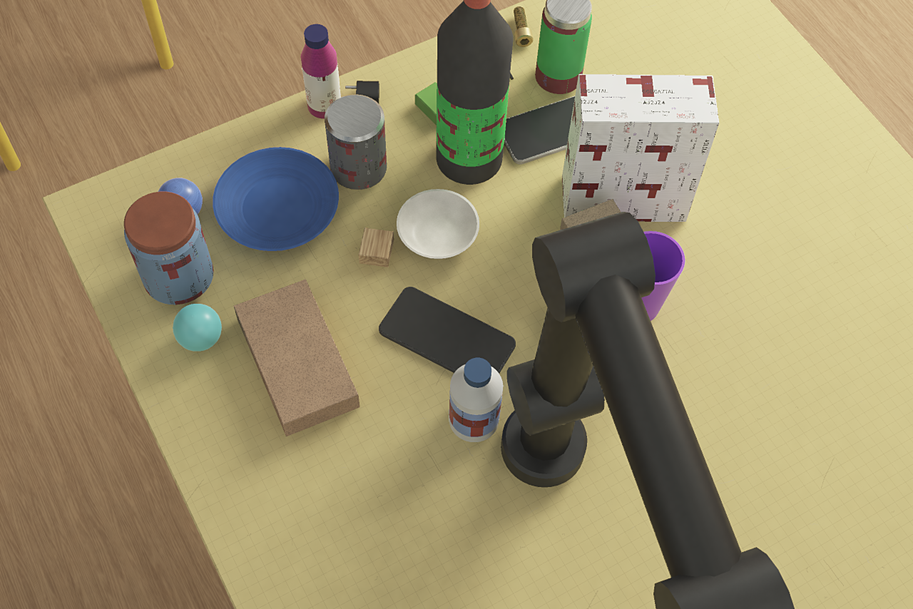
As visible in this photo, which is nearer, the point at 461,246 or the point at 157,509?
the point at 461,246

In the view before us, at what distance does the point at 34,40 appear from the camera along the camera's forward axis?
2567 mm

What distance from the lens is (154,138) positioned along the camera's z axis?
2446mm

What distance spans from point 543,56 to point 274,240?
43.2 cm

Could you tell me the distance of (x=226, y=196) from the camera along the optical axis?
5.066 ft

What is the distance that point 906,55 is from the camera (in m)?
2.595

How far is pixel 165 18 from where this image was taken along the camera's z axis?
2604 mm

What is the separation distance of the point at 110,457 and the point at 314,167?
815 mm

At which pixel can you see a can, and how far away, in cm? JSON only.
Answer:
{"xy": [356, 141], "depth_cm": 147.9}

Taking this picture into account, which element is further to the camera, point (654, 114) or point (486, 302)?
point (486, 302)

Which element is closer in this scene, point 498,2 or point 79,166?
point 79,166

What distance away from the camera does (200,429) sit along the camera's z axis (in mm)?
1403

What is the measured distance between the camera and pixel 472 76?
1393 millimetres

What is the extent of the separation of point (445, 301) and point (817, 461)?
47.9cm

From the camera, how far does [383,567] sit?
132.7 cm

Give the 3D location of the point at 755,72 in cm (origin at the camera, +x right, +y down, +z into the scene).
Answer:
(41.6, -32.3, 168.3)

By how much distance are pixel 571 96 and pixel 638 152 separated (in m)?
0.258

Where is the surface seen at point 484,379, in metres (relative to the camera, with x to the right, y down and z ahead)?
(0.030, 0.081, 1.298)

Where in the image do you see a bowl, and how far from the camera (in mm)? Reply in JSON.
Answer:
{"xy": [438, 224], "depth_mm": 1544}
